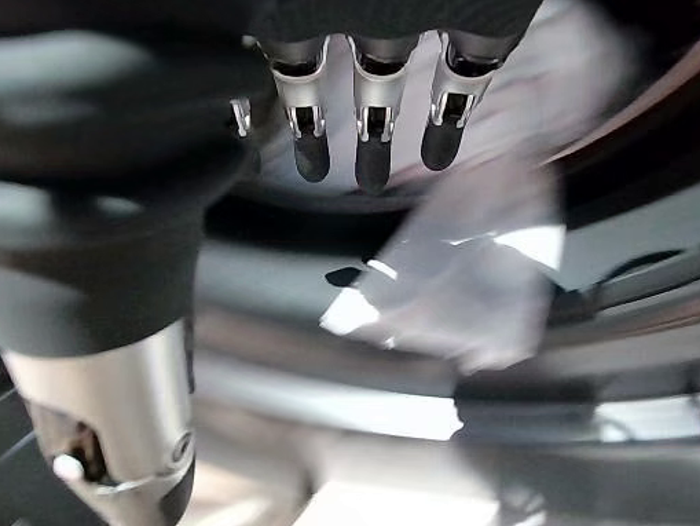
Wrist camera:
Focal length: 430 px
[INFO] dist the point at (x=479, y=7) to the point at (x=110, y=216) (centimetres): 6
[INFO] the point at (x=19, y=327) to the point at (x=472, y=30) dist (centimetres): 9
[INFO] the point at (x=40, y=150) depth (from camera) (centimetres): 4
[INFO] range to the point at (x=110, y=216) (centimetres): 5
